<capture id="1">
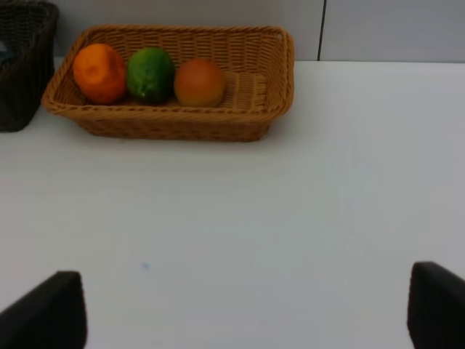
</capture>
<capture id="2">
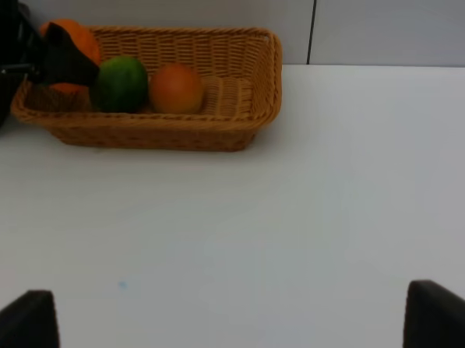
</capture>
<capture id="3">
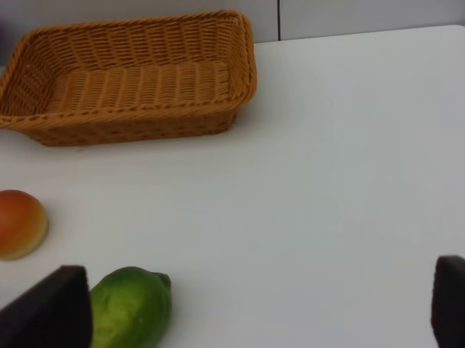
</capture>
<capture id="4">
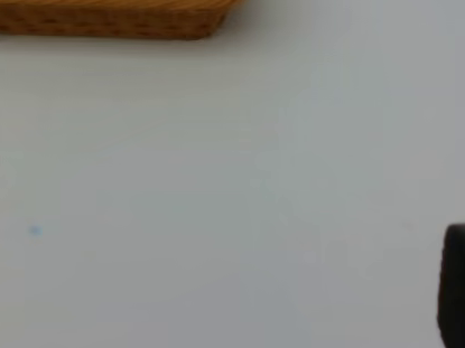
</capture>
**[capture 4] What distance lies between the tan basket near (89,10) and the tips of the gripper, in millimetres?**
408mm

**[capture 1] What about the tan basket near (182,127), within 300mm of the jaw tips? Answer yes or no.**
no

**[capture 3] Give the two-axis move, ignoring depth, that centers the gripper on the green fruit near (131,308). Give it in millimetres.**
82mm left, then 154mm down

